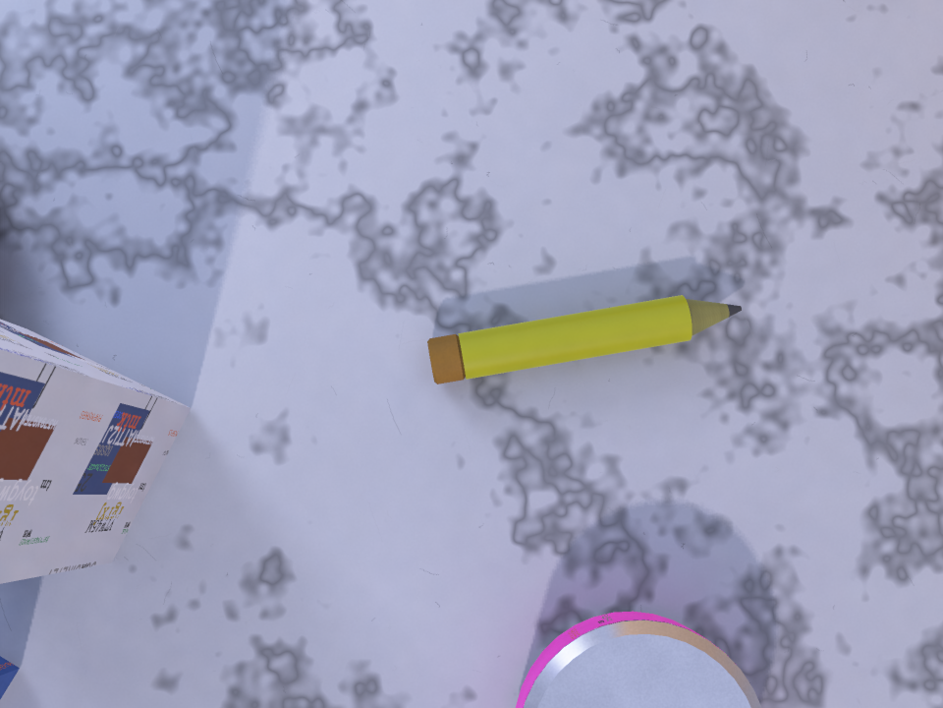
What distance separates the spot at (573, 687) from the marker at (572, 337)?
roughly 0.122 m
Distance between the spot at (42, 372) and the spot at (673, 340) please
approx 0.221 m
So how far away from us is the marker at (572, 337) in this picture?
Its depth is about 0.376 m.
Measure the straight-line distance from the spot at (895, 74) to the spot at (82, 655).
I get 0.384 m.
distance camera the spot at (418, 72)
Approximately 0.408 m.
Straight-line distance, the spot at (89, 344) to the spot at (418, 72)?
About 0.166 m apart.
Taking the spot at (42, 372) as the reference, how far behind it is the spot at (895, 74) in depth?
Something like 0.151 m.
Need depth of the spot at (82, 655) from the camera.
0.377 m or so.
